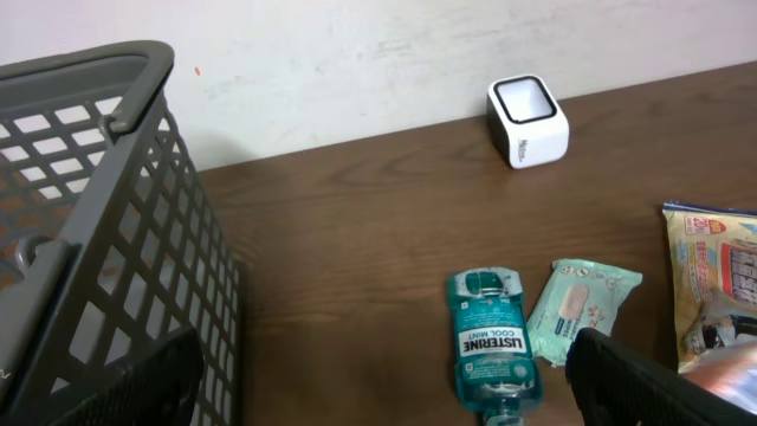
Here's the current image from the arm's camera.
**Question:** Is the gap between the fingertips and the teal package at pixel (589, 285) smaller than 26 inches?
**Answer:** Yes

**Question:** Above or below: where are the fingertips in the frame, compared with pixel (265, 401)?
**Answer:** Above

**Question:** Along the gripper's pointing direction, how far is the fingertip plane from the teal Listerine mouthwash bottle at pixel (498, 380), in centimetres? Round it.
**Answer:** 15 centimetres

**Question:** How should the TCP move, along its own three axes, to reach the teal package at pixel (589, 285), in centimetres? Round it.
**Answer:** Right by 20 centimetres, down by 16 centimetres and forward by 23 centimetres

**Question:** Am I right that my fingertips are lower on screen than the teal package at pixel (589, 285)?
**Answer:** Yes

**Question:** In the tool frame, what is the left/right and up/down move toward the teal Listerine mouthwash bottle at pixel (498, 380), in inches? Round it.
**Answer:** Right by 4 inches and down by 8 inches

